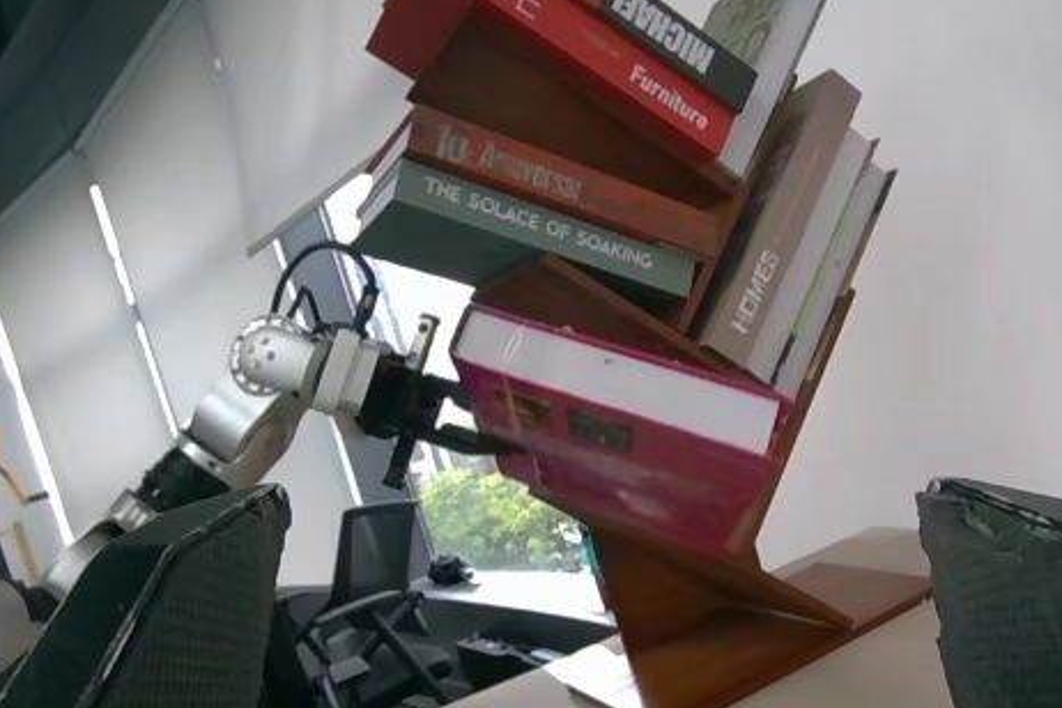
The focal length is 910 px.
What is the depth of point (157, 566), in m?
0.07
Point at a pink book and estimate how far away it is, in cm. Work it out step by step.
Position in the image: (640, 440)
Edge pixels: (473, 395), (772, 477)
Size in the image = √((772 - 473)² + (477 - 395)²) = 310 px
True size ≈ 18.0 cm
Depth = focal length · true size / size in the image = 910 · 18.0 / 310 = 52.8 cm
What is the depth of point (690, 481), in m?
0.53
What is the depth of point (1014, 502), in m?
0.08
